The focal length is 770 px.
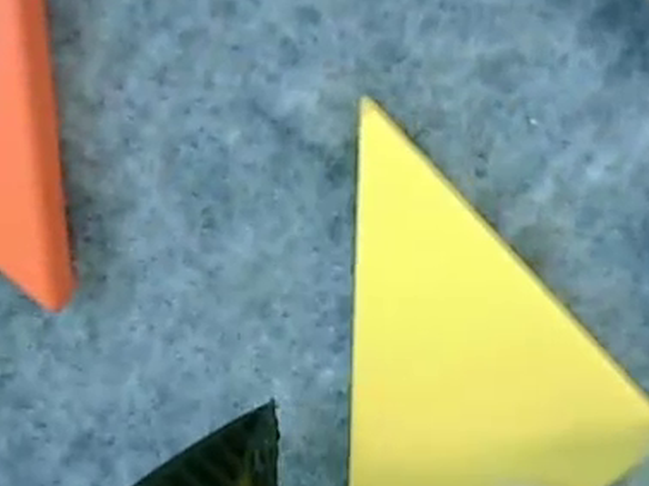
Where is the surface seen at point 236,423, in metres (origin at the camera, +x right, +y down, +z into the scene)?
(-0.014, 0.028, 0.117)

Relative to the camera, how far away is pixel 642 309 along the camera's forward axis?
11.8 centimetres

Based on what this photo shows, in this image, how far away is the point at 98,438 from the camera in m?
0.130

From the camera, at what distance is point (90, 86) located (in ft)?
0.364

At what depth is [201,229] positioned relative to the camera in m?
0.117

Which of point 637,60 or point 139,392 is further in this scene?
point 139,392

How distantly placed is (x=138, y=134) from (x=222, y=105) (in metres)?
0.013

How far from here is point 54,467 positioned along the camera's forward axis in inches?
5.22

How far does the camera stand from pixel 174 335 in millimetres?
123

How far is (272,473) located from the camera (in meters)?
0.118

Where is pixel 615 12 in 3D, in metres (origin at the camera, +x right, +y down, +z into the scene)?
(0.038, -0.030, 0.105)

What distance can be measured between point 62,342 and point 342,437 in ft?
0.158

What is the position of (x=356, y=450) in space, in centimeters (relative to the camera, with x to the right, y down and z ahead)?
(0.5, 3.4, 12.3)

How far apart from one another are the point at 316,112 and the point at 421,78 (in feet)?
0.050

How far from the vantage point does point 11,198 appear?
0.107 metres

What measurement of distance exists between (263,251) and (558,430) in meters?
0.052

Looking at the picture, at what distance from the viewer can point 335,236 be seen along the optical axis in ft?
0.381

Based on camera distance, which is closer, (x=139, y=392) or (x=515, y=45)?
(x=515, y=45)

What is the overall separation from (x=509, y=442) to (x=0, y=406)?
8.3 cm

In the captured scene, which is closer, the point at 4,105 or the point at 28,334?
the point at 4,105

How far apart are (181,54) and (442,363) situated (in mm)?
58
